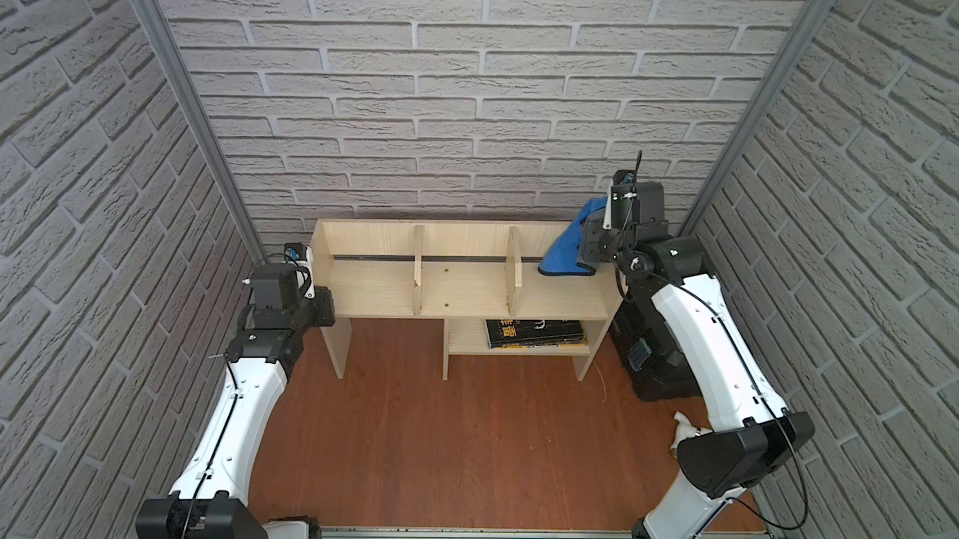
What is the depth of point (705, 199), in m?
1.04
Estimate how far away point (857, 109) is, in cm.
67.9
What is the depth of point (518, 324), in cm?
92.5
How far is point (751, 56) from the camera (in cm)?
82.5
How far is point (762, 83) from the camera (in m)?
0.85
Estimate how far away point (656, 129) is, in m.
0.94
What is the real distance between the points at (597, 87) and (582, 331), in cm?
51.4
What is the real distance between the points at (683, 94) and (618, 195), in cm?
50.2
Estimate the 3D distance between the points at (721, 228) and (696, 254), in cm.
63.3
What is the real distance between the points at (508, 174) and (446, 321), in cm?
44.6
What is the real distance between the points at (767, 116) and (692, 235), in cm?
32.5
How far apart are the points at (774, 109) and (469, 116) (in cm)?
63.2
